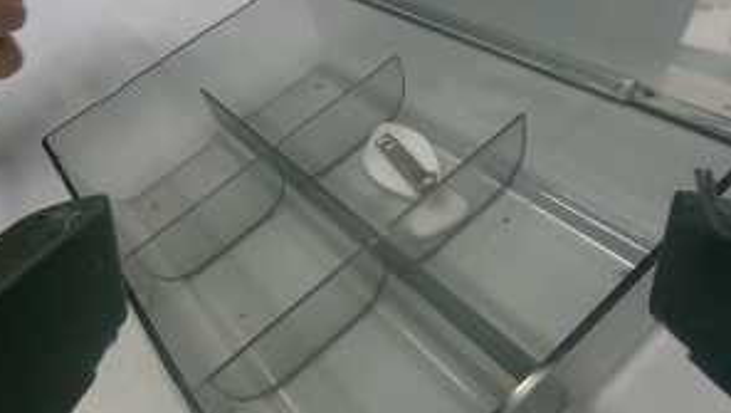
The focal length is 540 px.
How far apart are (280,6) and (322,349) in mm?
145

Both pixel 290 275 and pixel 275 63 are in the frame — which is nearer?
pixel 290 275

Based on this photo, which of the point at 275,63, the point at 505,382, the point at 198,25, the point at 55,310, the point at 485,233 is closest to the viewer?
the point at 55,310

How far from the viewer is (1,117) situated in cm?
31.0

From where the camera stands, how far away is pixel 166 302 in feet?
0.61

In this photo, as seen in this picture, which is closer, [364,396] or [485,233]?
[364,396]

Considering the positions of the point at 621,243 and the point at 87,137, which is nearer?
the point at 621,243

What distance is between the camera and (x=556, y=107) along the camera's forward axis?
0.504 feet

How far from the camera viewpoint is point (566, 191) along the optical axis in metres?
0.17

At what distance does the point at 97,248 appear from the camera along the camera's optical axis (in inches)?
2.77

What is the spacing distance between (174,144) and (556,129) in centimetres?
15.4

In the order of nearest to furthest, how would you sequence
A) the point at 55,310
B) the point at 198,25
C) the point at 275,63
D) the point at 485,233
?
the point at 55,310 → the point at 485,233 → the point at 275,63 → the point at 198,25

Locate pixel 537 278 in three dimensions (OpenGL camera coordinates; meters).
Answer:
(0.049, -0.021, -0.156)

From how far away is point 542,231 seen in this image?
6.52 inches

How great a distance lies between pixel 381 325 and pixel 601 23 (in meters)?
0.16

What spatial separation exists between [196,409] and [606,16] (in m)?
0.21

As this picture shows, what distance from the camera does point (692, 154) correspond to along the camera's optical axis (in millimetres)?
125

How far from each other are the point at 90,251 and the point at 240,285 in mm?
116

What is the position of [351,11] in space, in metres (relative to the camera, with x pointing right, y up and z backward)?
(-0.005, 0.075, -0.207)

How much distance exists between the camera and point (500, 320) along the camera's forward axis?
0.15 meters

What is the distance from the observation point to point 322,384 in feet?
0.50

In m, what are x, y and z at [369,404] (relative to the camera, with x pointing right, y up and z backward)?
(0.001, -0.054, -0.145)

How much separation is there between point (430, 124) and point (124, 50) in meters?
0.21
